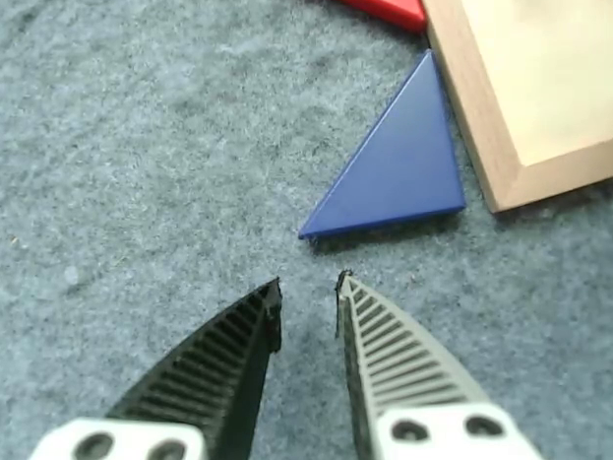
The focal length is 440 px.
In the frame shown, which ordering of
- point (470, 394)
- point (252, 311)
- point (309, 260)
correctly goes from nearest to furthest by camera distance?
1. point (470, 394)
2. point (252, 311)
3. point (309, 260)

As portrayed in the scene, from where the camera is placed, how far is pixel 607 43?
0.415 ft

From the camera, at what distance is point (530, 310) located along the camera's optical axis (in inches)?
5.00

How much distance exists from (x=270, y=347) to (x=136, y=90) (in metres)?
0.096

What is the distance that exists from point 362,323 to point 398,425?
3.0 centimetres

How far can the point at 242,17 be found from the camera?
14.5 cm

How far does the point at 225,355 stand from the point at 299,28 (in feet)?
0.338

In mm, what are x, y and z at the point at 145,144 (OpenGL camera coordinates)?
(-53, 28, -147)

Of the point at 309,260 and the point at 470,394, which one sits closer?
the point at 470,394

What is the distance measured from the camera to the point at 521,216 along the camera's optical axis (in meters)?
0.129

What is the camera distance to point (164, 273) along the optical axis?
14.3 centimetres

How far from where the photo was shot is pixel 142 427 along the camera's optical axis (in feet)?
0.241

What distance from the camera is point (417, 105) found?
126 mm

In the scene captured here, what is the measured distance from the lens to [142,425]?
7.4 cm

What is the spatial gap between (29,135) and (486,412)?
16.2 cm

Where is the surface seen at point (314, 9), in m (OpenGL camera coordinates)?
(0.002, 0.070, -0.142)

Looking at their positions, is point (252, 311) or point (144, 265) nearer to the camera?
point (252, 311)

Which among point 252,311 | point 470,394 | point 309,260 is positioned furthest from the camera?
point 309,260

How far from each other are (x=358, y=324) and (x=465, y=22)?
0.091 m

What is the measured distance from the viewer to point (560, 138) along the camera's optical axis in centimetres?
12.7

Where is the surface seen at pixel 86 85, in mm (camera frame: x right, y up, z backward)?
(-75, 49, -152)

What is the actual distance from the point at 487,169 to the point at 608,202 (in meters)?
0.037

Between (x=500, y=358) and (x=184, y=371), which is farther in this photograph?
(x=500, y=358)
